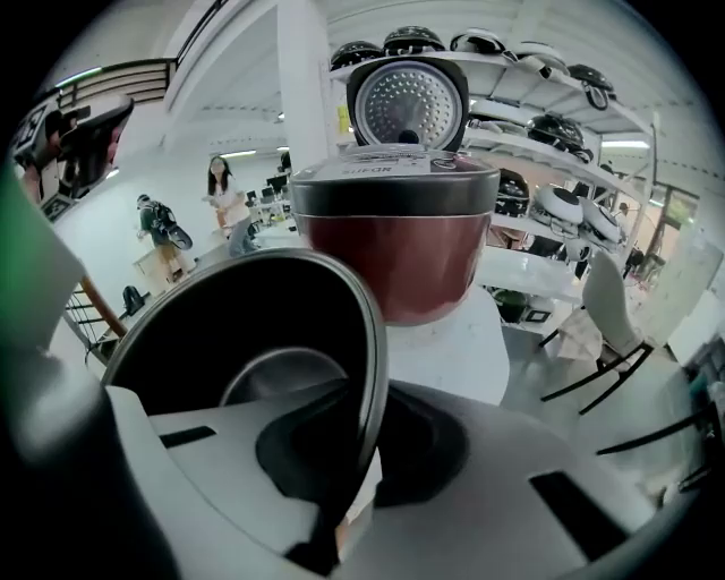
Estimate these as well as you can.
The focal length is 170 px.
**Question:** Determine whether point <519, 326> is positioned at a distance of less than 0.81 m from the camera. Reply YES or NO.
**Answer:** NO.

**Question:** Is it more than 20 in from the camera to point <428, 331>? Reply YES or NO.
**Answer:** NO.

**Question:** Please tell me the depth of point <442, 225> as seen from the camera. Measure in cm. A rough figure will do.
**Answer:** 11

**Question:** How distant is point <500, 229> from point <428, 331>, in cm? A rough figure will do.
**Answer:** 214

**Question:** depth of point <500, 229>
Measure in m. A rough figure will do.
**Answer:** 1.61

